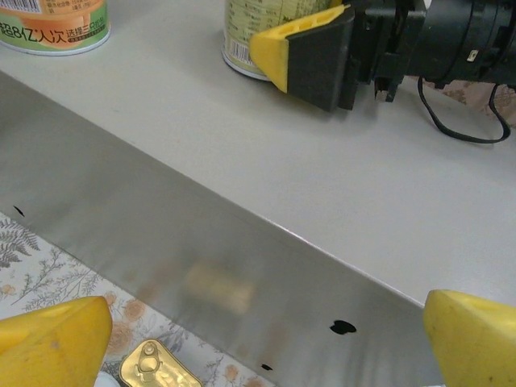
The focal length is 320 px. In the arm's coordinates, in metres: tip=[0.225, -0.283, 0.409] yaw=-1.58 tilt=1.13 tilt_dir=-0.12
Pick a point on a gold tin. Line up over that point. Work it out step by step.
Gold tin: at (151, 366)
Spot straight below the gripper: (244, 343)
Gap right in the picture ~ -0.065 m
Gap up in the picture ~ 0.036 m (as if seen from straight overhead; perspective puts the point's pixel below the landing spot)
Picture right, in the arm's axes = (cos(yaw), sin(yaw)) = (cos(-1.58), sin(-1.58)) = (-0.009, -1.000)
Picture up, in the arm's axes = (-sin(yaw), cos(yaw)) = (1.000, -0.009)
Move = gap right * picture right + gap up * picture up = -0.065 * (-0.009, -1.000) + 0.036 * (1.000, -0.009) = (0.037, 0.065) m
New position = tip + move = (0.225, -0.283) + (0.037, 0.065) = (0.262, -0.218) m
Length of the move = sqrt(0.037**2 + 0.065**2) = 0.075 m
Lined up to begin with (within 0.02 m)? 0.075 >= 0.02, so no
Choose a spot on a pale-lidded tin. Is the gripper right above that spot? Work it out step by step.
Pale-lidded tin: at (247, 16)
Spot straight below the gripper: (244, 343)
Gap right in the picture ~ -0.010 m
Gap up in the picture ~ 0.181 m
Picture right, in the arm's axes = (cos(yaw), sin(yaw)) = (cos(-1.58), sin(-1.58)) = (-0.009, -1.000)
Picture up, in the arm's axes = (-sin(yaw), cos(yaw)) = (1.000, -0.009)
Move = gap right * picture right + gap up * picture up = -0.010 * (-0.009, -1.000) + 0.181 * (1.000, -0.009) = (0.181, 0.008) m
New position = tip + move = (0.225, -0.283) + (0.181, 0.008) = (0.406, -0.275) m
Length of the move = sqrt(0.181**2 + 0.008**2) = 0.181 m
Lined up (within 0.02 m)? 0.181 >= 0.02, so no
